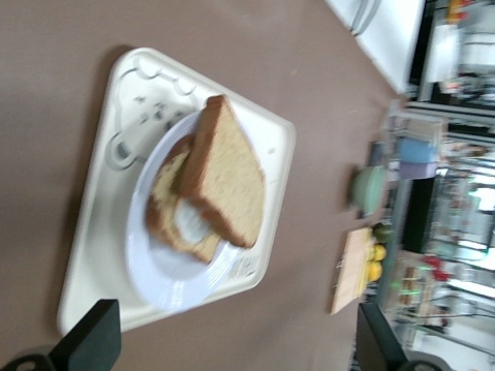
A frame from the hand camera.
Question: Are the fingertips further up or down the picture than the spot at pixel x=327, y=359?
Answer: Up

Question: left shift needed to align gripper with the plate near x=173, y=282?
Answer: Yes

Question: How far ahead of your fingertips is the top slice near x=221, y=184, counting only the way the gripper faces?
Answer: 225 mm

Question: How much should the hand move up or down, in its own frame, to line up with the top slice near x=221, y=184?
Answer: 30 mm up

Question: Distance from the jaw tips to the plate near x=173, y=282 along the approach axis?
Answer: 277 mm

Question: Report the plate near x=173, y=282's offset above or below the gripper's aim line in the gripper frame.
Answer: 87 mm down

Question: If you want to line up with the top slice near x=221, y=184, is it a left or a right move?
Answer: Left

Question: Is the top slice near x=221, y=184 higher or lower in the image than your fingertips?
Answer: Higher

